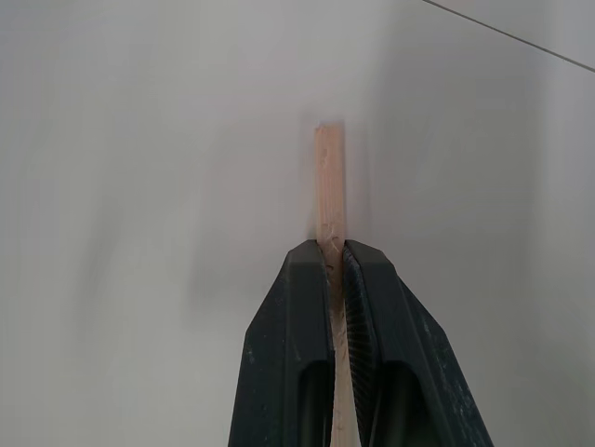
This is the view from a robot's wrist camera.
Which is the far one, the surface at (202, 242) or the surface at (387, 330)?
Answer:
surface at (202, 242)
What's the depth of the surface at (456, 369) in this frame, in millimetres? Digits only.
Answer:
61
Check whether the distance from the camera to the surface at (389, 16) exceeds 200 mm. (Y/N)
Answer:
N
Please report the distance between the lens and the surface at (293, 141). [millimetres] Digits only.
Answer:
107
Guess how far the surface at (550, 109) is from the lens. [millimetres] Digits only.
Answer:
115
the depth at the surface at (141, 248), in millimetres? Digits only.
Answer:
104
